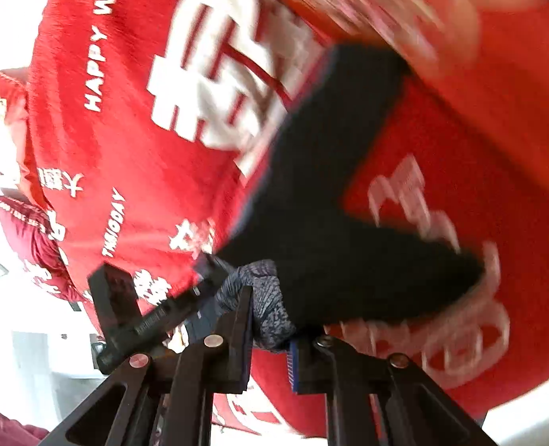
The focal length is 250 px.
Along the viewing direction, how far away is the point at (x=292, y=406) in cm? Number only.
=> 27.2
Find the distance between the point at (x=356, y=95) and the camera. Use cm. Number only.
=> 21.3
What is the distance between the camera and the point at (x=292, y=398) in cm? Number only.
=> 27.1
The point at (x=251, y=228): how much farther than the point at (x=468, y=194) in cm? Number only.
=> 25.5
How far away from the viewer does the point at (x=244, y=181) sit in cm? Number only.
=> 46.9
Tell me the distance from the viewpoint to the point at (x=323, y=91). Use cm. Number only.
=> 25.4
